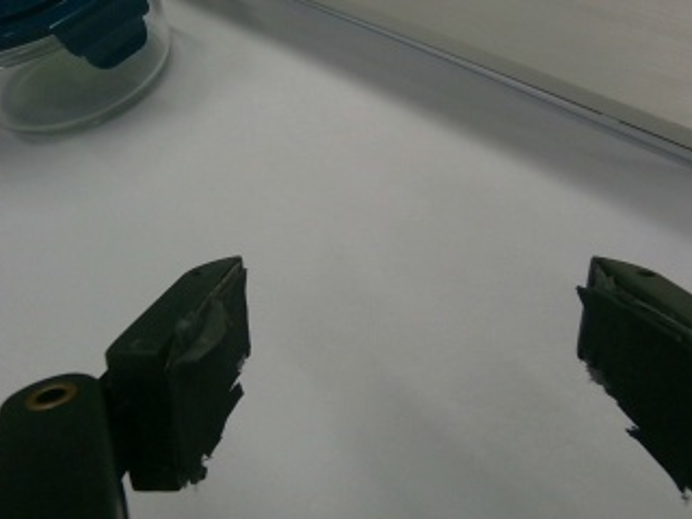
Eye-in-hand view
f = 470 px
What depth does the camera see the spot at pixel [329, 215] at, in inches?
It's 8.8 in away.
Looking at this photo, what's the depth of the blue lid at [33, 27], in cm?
Around 23.5 cm.
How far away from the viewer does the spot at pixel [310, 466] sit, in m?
That's 0.164 m.
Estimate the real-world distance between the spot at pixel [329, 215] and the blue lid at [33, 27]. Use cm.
17.0 cm or so.
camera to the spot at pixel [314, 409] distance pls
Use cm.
It's roughly 17.5 cm from the lens.
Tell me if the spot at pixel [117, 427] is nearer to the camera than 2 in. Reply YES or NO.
NO.
